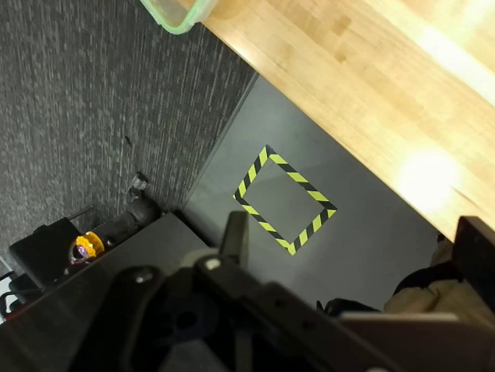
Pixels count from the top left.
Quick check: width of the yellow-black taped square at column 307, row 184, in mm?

It measures about 508 mm.

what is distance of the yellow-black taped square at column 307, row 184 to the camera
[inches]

75.6 in, roughly.

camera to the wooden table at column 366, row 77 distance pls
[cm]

51.8 cm or so.

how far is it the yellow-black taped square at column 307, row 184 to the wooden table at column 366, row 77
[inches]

My estimate is 55.5 in.

